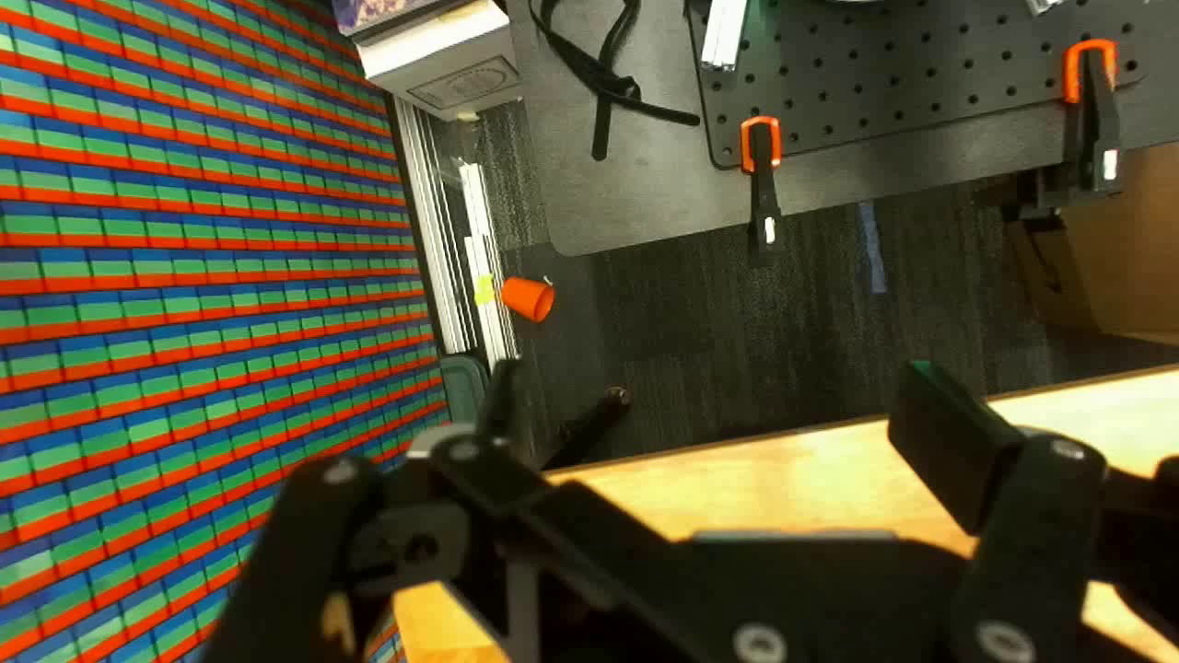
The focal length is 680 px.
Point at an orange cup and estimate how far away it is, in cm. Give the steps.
Position in the image: (528, 300)
Edges: (504, 284), (551, 308)
Size in the image = sqrt((551 - 504)^2 + (308 - 284)^2) = 53 px
Physical size ≈ 10.9 cm
Depth = focal length * physical size / size in the image = 680 * 10.9 / 53 = 139.8 cm
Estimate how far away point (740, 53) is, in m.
0.53
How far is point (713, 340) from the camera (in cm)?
137.1
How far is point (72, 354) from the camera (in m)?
0.65
